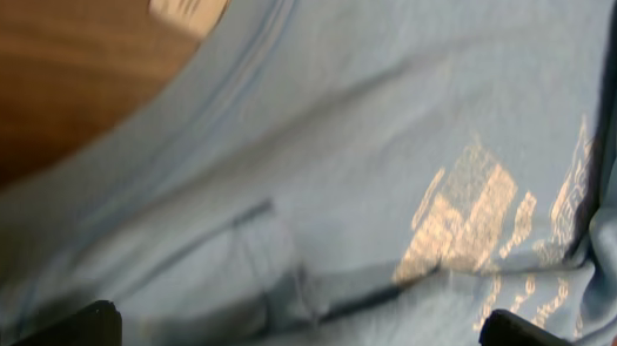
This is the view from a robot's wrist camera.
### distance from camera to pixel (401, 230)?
The depth of pixel (401, 230) is 0.184 meters.

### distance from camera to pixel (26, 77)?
The depth of pixel (26, 77) is 0.117 meters.

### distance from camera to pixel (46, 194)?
The depth of pixel (46, 194) is 0.120 meters.

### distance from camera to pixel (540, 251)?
The depth of pixel (540, 251) is 0.233 meters.

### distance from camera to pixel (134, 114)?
The depth of pixel (134, 114) is 0.131 meters.

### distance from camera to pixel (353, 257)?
The depth of pixel (353, 257) is 0.173 meters.

